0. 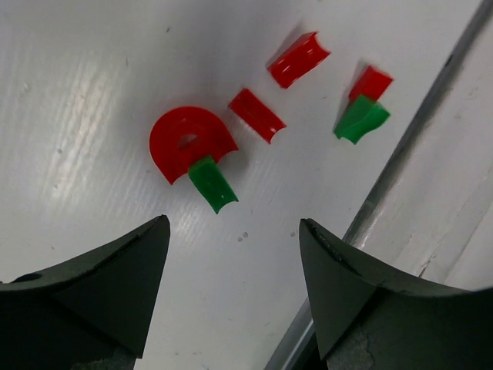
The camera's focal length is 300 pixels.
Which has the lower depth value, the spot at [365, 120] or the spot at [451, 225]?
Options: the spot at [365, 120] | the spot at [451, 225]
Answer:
the spot at [365, 120]
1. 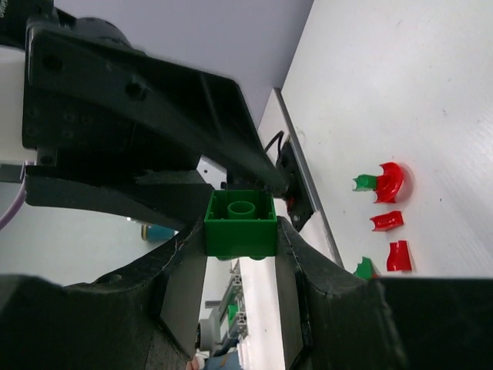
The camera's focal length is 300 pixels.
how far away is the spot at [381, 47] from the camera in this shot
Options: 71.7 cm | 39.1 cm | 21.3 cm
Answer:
39.1 cm
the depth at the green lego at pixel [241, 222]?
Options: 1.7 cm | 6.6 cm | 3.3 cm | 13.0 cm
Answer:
13.0 cm
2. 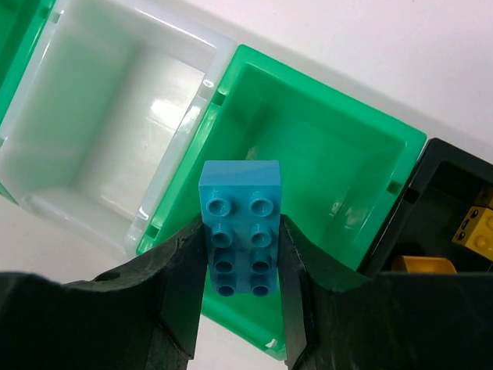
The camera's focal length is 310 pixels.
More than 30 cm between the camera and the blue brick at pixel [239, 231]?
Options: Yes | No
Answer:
No
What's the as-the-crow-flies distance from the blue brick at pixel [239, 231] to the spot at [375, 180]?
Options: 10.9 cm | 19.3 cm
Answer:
10.9 cm
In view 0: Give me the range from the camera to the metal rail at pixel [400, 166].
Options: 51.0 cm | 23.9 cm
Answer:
23.9 cm
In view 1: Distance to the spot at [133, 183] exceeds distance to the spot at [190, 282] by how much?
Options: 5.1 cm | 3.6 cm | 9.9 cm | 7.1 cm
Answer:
7.1 cm
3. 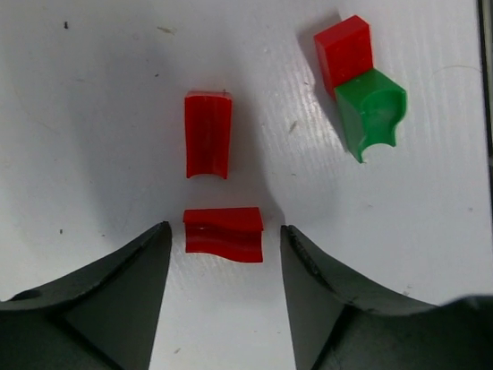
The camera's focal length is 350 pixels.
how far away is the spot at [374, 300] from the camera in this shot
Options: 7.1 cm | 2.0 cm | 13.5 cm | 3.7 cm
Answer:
7.1 cm
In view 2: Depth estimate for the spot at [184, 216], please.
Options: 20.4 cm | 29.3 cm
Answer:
20.4 cm
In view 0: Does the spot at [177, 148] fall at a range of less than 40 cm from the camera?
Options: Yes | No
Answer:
Yes
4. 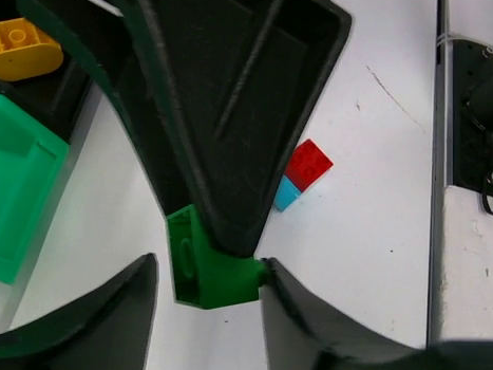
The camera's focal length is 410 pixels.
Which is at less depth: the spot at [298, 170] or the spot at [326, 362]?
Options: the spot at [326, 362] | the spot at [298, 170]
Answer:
the spot at [326, 362]
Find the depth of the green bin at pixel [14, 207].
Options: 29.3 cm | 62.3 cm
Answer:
29.3 cm
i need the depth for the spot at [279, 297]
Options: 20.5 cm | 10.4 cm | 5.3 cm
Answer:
10.4 cm
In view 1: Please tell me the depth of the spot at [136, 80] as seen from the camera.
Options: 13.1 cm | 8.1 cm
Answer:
13.1 cm
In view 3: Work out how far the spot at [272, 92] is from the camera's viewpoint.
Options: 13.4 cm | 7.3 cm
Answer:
13.4 cm
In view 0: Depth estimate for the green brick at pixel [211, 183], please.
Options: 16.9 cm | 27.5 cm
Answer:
16.9 cm
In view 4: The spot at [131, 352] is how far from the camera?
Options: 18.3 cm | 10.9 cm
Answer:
10.9 cm
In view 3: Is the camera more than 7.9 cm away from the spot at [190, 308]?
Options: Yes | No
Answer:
Yes
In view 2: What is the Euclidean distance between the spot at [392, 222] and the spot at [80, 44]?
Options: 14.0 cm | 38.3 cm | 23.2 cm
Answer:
23.2 cm
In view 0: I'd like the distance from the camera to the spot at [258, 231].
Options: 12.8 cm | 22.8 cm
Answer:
22.8 cm
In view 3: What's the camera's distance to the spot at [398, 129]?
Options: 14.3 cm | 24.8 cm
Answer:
14.3 cm
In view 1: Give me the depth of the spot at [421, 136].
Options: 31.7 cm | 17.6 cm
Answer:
31.7 cm
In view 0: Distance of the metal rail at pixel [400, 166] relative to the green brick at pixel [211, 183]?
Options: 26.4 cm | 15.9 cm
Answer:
15.9 cm
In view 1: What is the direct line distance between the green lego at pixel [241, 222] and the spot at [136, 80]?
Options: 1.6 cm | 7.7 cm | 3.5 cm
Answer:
7.7 cm
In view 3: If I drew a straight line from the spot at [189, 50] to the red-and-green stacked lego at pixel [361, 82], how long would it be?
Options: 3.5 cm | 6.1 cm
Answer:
6.1 cm
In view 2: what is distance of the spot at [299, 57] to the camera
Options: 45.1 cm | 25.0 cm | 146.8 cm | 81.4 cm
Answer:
25.0 cm
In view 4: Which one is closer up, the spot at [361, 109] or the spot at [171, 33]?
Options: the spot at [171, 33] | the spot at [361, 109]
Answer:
the spot at [171, 33]
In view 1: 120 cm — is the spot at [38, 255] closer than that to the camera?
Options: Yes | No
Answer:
No
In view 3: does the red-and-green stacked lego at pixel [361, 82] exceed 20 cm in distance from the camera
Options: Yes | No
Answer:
No
